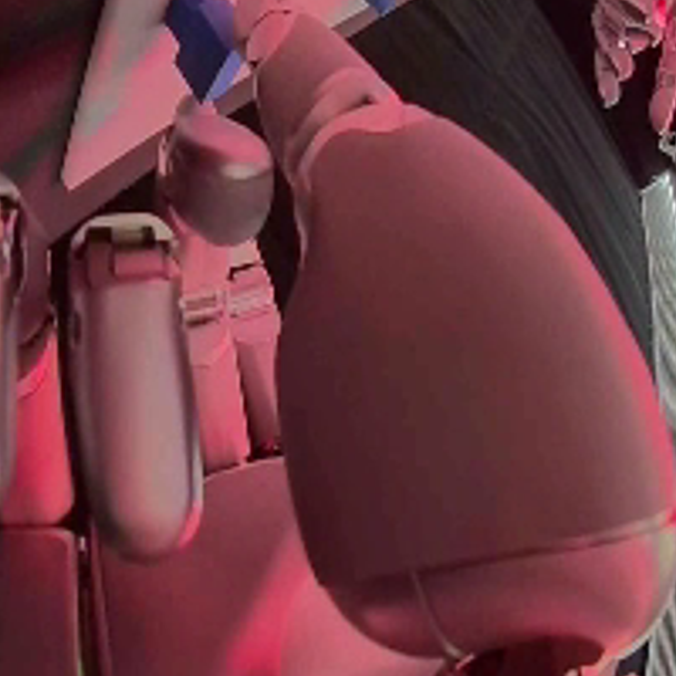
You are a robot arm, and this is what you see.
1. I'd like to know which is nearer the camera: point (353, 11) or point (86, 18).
Point (86, 18)
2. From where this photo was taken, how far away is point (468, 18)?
1547 millimeters
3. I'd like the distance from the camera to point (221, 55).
108 millimeters
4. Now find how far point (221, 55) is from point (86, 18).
38 millimeters
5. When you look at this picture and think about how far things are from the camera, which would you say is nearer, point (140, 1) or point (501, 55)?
Point (140, 1)
